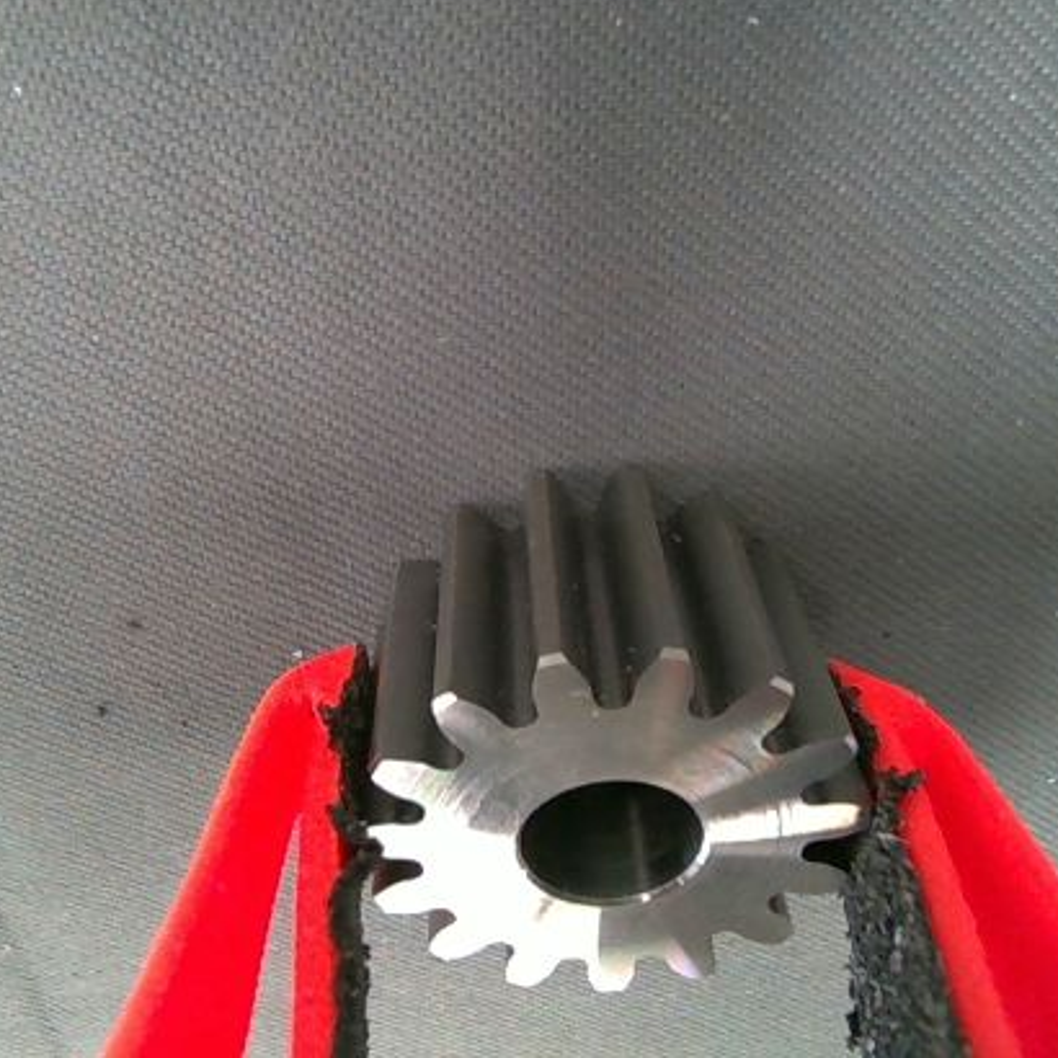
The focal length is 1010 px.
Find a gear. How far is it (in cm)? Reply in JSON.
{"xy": [612, 762], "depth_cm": 7.5}
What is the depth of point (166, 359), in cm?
8.3
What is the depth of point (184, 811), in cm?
11.2
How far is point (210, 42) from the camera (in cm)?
7.1
